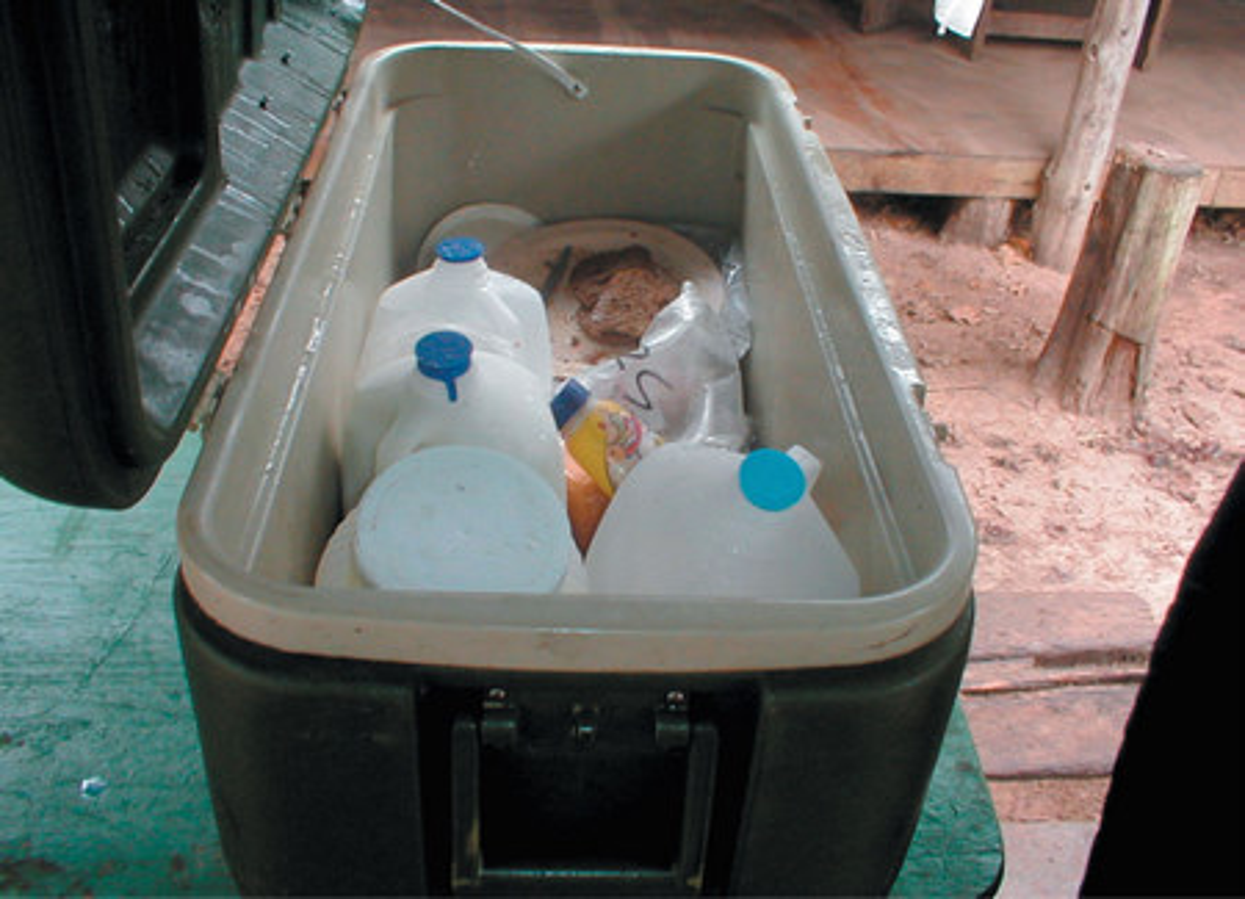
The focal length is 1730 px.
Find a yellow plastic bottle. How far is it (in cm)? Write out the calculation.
Location: (601, 435)
Endpoints: (560, 391), (632, 466)
Size in the image = sqrt((632 - 560)^2 + (466 - 391)^2) = 104 px
Real size ≈ 7.3 cm
Depth = focal length * real size / size in the image = 1730 * 7.3 / 104 = 121.4 cm
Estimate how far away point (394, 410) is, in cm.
113.8
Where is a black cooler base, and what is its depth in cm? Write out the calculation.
Location: (565, 770)
Endpoints: (206, 764), (925, 775)
Size in the image = sqrt((925 - 206)^2 + (775 - 764)^2) = 719 px
Real size ≈ 36.1 cm
Depth = focal length * real size / size in the image = 1730 * 36.1 / 719 = 86.9 cm
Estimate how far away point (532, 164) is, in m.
1.572
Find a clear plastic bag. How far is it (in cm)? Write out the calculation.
Location: (684, 374)
Endpoints: (598, 396), (745, 341)
Size in the image = sqrt((745 - 598)^2 + (396 - 341)^2) = 157 px
Real size ≈ 12.5 cm
Depth = focal length * real size / size in the image = 1730 * 12.5 / 157 = 137.7 cm
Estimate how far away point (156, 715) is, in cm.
108.2
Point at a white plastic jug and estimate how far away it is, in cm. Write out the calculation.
Location: (720, 529)
Endpoints: (601, 524), (836, 538)
Size in the image = sqrt((836 - 601)^2 + (538 - 524)^2) = 235 px
Real size ≈ 14.3 cm
Depth = focal length * real size / size in the image = 1730 * 14.3 / 235 = 105.3 cm
